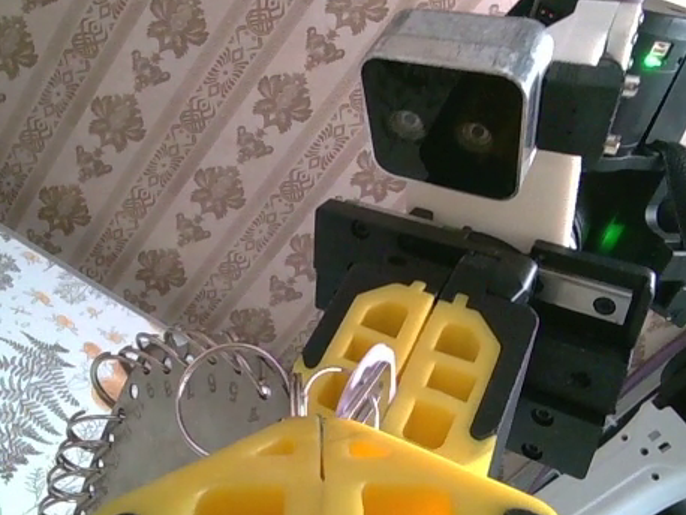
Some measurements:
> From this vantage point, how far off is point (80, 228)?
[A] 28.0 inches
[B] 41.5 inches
[A]
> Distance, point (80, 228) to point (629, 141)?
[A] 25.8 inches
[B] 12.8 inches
[A]
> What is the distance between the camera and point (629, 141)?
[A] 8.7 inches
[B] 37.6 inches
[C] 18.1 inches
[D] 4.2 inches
[A]
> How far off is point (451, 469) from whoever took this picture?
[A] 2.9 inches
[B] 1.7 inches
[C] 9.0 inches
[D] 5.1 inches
[A]
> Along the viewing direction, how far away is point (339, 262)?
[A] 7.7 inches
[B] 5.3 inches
[A]
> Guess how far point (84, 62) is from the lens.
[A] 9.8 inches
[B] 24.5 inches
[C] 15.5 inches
[B]
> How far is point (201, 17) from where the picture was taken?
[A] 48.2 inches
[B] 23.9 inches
[B]
